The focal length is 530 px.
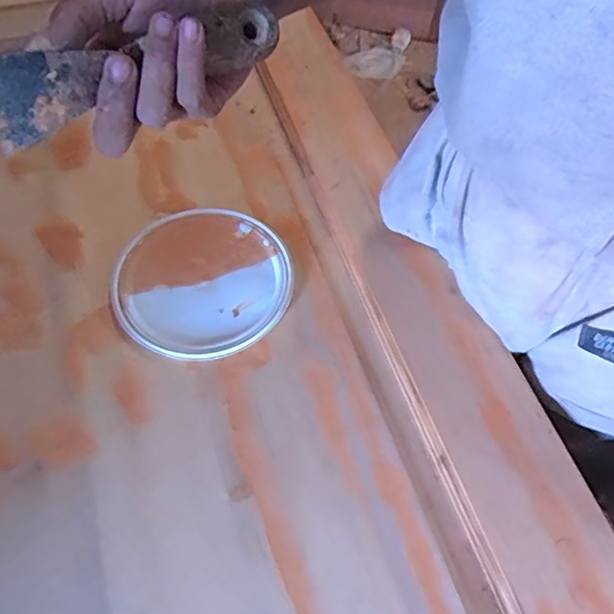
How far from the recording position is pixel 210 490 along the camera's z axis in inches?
16.83

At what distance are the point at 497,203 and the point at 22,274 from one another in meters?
0.46

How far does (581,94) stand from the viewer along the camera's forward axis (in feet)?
0.78

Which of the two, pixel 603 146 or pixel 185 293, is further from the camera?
pixel 185 293

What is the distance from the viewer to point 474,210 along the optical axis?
407mm

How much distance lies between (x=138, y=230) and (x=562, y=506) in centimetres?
48.6

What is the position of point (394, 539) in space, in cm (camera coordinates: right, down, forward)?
(6.9, 18.5, 41.8)

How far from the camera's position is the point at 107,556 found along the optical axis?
15.65 inches

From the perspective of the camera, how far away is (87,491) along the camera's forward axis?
16.67 inches

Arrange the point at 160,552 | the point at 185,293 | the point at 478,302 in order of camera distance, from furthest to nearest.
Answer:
1. the point at 185,293
2. the point at 478,302
3. the point at 160,552

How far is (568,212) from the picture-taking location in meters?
0.29

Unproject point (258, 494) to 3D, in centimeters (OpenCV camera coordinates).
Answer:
(-4.0, 15.3, 42.8)

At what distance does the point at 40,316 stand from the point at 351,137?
399mm

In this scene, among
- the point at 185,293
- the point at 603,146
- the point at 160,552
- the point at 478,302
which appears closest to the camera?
the point at 603,146

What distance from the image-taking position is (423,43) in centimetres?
220.2

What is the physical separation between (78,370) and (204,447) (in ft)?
0.47

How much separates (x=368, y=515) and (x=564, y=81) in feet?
1.10

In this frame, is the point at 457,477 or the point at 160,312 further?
the point at 160,312

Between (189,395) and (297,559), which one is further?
(189,395)

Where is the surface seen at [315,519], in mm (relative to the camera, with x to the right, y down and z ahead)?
(6, 171, 421)

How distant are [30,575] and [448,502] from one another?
0.34m

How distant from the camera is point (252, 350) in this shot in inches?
19.57

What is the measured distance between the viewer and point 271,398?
476 millimetres
